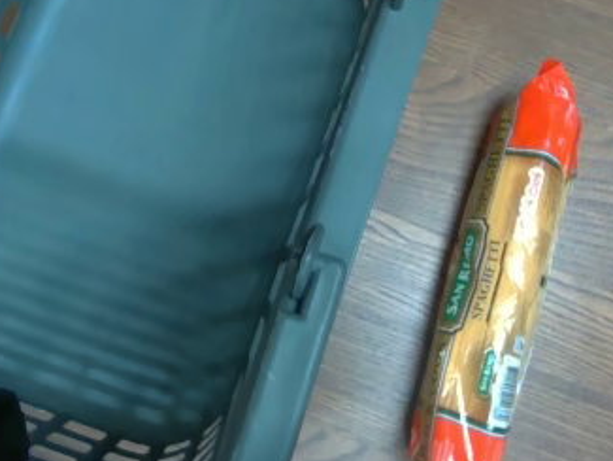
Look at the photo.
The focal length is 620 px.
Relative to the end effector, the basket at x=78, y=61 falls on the left.
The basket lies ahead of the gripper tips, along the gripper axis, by 14.6 inches.
